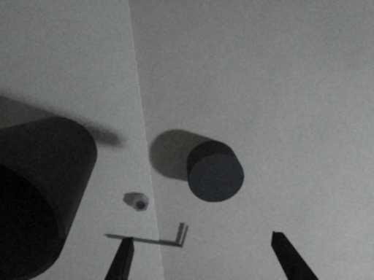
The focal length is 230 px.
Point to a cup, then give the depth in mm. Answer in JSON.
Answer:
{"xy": [60, 179], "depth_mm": 113}

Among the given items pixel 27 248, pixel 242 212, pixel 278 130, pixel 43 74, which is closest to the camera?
pixel 27 248

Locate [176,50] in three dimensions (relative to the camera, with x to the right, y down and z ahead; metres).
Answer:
(-0.007, -0.063, 0.162)

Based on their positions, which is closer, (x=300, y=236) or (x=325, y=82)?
(x=325, y=82)

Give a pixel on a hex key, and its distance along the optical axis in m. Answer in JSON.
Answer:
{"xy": [155, 241], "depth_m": 0.218}

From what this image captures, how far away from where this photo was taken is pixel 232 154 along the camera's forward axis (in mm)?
171

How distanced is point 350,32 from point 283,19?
0.162 ft

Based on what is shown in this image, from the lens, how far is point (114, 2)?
0.486 feet

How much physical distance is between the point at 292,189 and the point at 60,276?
24.0 cm

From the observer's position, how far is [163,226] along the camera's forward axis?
217mm

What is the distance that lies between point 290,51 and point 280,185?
0.368 ft

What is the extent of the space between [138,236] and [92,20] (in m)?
0.18

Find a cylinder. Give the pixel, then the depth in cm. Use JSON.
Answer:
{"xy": [214, 171], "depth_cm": 16.9}

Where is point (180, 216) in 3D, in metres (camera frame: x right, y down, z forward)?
(-0.006, 0.070, 0.214)

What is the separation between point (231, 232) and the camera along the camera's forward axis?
0.731 feet

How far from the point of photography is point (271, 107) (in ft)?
0.59

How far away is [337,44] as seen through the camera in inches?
6.51

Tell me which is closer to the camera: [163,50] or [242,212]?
[163,50]

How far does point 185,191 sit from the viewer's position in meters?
0.20

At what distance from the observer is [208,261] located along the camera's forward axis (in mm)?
235

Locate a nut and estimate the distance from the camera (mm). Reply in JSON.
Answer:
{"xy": [140, 206], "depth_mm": 201}
